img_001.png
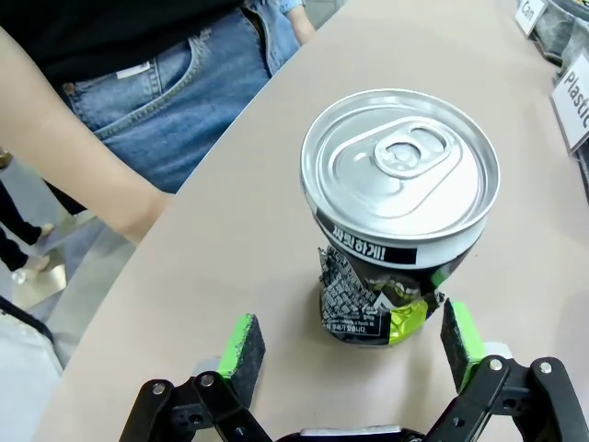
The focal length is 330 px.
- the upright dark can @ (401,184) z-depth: 8.1 cm.
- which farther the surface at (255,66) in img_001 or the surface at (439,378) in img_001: The surface at (255,66) in img_001.
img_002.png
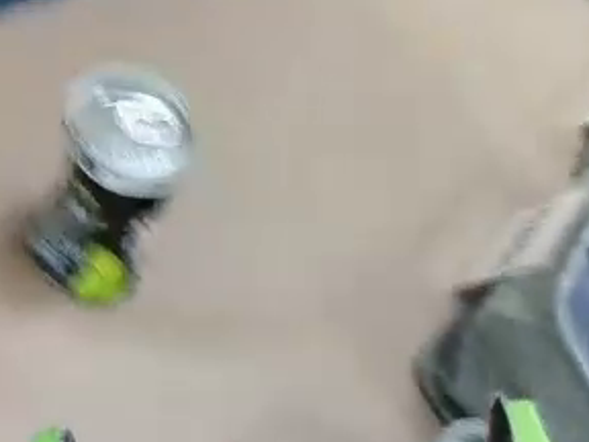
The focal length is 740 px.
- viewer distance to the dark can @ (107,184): 28.5 cm.
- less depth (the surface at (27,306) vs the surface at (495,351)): The surface at (27,306).
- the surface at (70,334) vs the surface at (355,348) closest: The surface at (70,334).
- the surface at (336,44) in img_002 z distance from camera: 60.3 cm.
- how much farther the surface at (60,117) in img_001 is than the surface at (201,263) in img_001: 3.5 cm.
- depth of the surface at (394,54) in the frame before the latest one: 36.0 cm.
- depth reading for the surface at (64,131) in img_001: 25.4 cm.
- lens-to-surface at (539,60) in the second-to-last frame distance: 36.1 cm.
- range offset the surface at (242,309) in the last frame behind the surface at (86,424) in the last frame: 8.0 cm.
